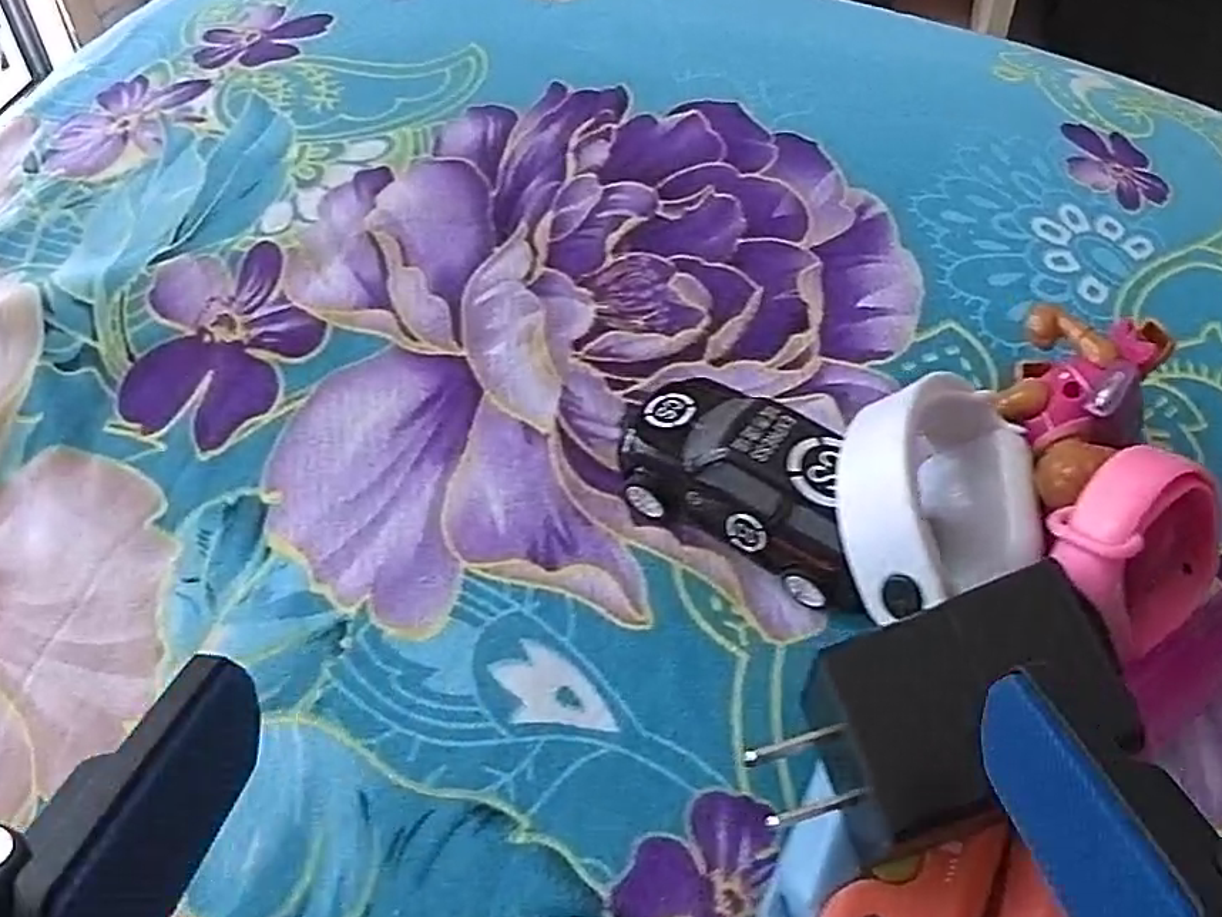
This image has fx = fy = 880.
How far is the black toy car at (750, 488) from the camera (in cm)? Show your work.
Actual size ≈ 3.3 cm
Edges: (723, 541), (792, 410)
Size in the image = sqrt((792 - 723)^2 + (541 - 410)^2) = 148 px
Depth = focal length * actual size / size in the image = 880 * 3.3 / 148 = 19.6 cm
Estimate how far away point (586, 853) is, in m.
0.159
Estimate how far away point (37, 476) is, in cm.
21.5
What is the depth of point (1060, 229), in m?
0.261
